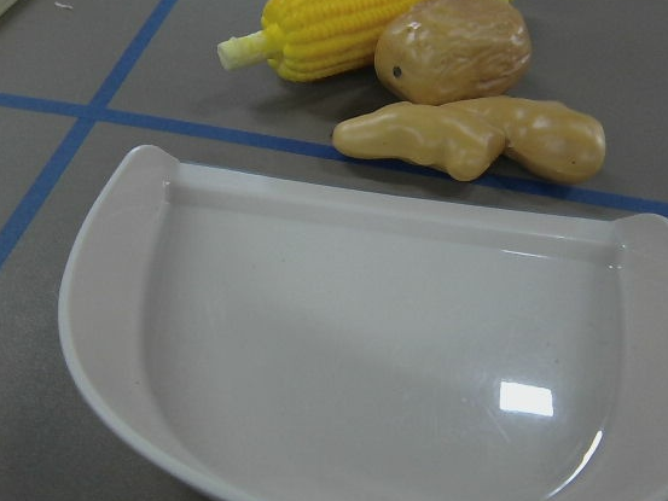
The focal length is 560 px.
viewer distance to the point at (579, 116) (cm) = 27.2
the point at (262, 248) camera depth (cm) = 25.2
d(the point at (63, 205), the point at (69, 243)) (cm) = 2.3
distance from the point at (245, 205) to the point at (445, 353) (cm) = 11.3
